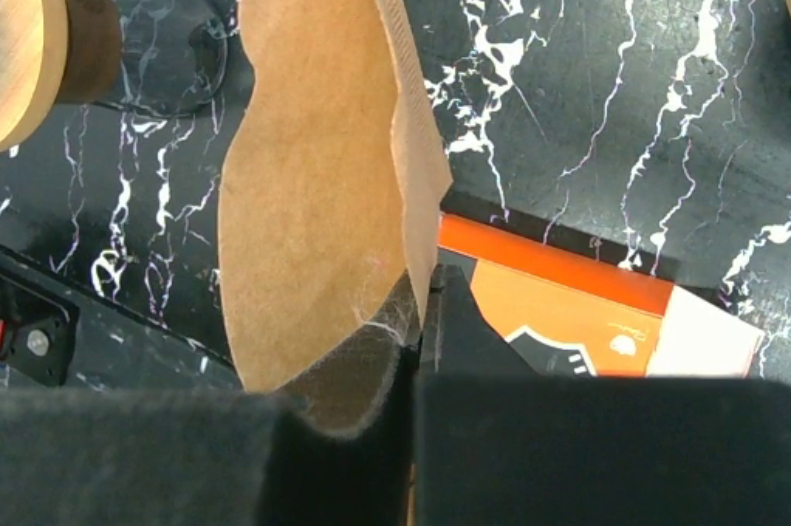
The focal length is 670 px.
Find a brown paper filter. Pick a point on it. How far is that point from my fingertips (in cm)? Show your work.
Where the fingertips would meet: at (429, 280), depth ~ 14.9 cm
Brown paper filter: at (335, 170), depth ~ 12.4 cm
Forward = object depth - fingertip depth = 12.4 - 14.9 = -2.5 cm
Right of the fingertips ~ -1.6 cm
Down from the fingertips ~ -2.3 cm
Distance = sqrt(forward**2 + right**2 + down**2) = sqrt((-2.5)**2 + (-1.6)**2 + (-2.3)**2) = 3.8 cm
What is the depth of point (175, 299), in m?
0.452
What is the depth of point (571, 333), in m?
0.306
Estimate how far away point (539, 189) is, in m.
0.358
